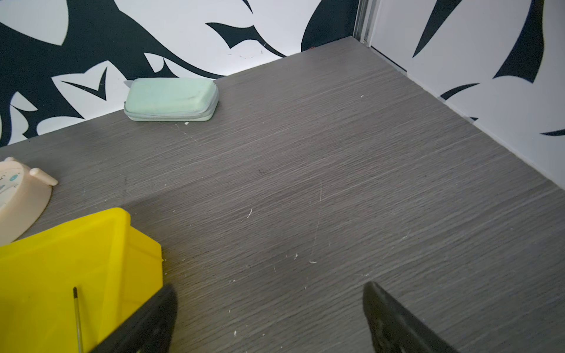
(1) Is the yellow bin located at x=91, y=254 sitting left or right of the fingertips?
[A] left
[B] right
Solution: A
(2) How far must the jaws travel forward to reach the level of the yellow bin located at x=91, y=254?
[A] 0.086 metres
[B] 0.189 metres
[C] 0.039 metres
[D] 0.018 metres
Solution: A
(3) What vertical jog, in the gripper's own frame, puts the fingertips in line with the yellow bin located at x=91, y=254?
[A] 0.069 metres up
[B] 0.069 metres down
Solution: B
